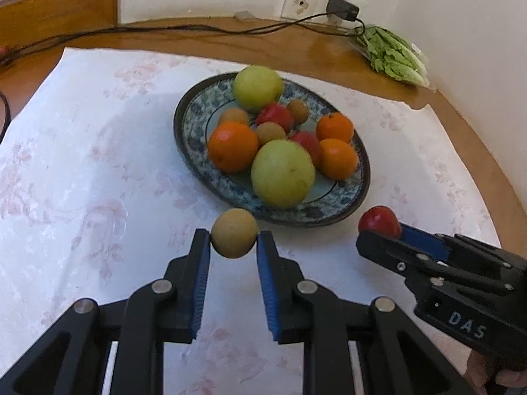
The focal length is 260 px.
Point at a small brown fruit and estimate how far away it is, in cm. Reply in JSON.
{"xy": [234, 232], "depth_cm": 11.5}
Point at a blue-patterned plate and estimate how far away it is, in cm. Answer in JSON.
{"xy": [360, 178], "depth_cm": 20.5}
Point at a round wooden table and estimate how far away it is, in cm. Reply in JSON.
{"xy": [283, 39], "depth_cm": 41.2}
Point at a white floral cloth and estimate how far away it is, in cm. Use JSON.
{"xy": [72, 178], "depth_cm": 16.3}
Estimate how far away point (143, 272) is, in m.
0.138
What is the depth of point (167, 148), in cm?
19.9
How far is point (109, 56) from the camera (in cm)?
26.6
